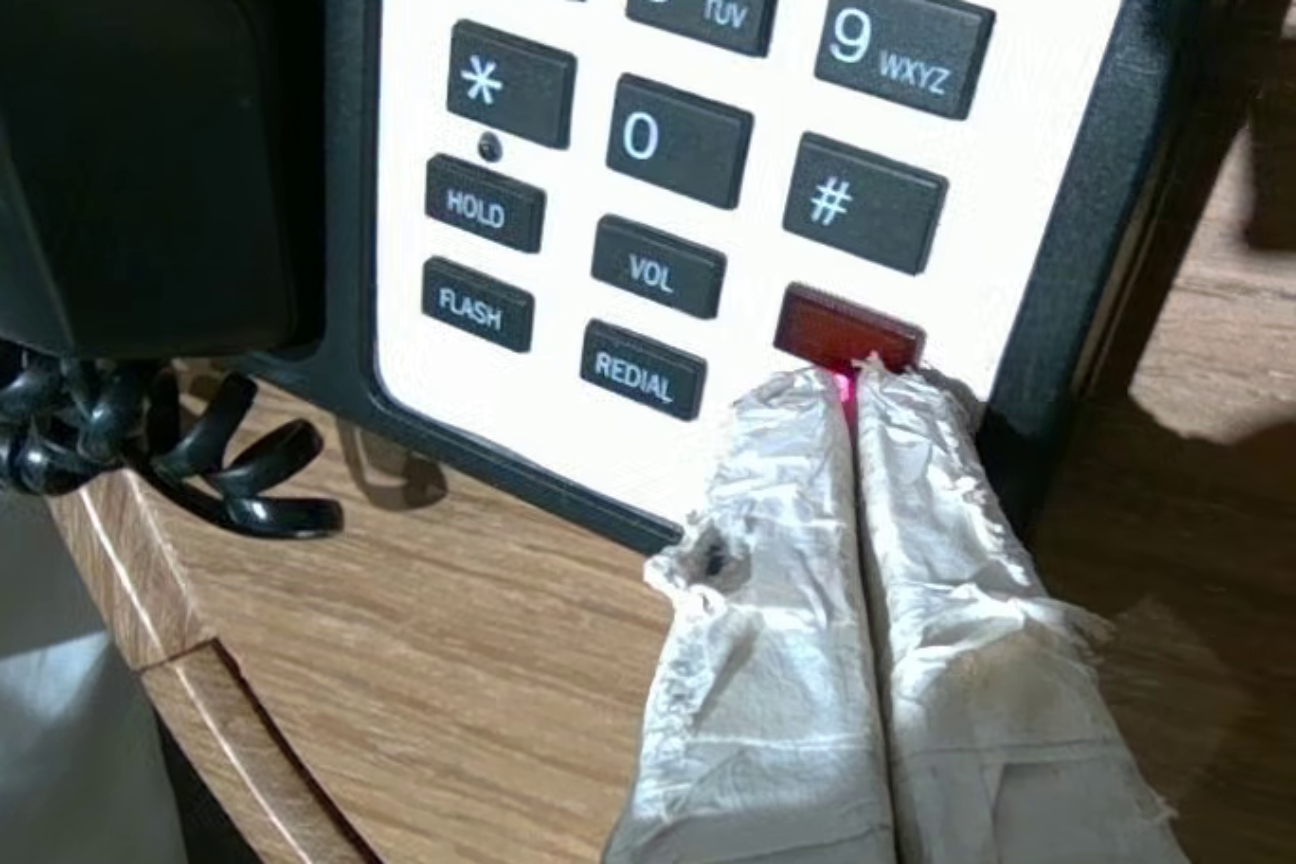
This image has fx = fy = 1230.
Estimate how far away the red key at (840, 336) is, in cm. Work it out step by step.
Physical size: about 1.5 cm
Edge pixels: (780, 314), (917, 365)
Size in pixels = sqrt((917 - 780)^2 + (365 - 314)^2) = 146 px
Depth = focal length * physical size / size in pixels = 1230 * 1.5 / 146 = 12.6 cm
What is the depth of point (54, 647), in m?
0.598
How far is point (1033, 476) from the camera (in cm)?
12.2
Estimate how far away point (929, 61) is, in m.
0.106
